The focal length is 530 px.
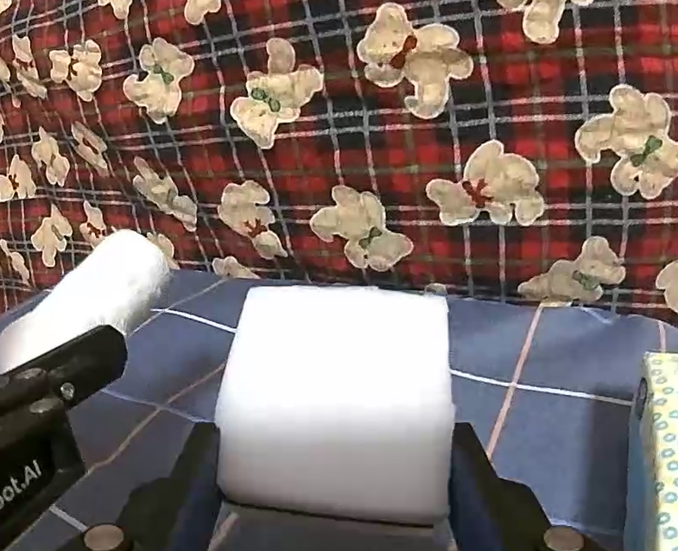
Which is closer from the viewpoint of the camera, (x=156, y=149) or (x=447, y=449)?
(x=447, y=449)

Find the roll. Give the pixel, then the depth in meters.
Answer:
(91, 305), 0.165 meters

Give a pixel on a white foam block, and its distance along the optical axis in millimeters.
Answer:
[337,400], 115 millimeters

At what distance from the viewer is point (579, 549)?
70mm

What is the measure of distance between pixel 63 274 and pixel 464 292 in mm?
492

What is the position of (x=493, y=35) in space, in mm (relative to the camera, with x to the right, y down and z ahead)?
(91, -141, 280)

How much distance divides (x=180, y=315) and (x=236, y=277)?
3.84 inches

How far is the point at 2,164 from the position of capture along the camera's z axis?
1.915 feet

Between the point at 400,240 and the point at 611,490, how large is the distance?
22.5 cm

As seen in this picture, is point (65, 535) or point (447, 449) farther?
point (65, 535)

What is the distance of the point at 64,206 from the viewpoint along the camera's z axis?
56.2 cm

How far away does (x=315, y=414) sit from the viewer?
0.370 feet

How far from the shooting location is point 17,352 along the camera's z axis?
0.15 m

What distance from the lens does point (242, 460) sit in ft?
0.36

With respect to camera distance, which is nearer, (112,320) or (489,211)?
(112,320)

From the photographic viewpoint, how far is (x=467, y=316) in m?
0.35

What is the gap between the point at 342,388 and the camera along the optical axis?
116 mm

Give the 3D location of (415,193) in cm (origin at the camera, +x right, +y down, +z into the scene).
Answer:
(5.1, -5.5, 34.9)

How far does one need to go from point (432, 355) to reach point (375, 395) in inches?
0.67
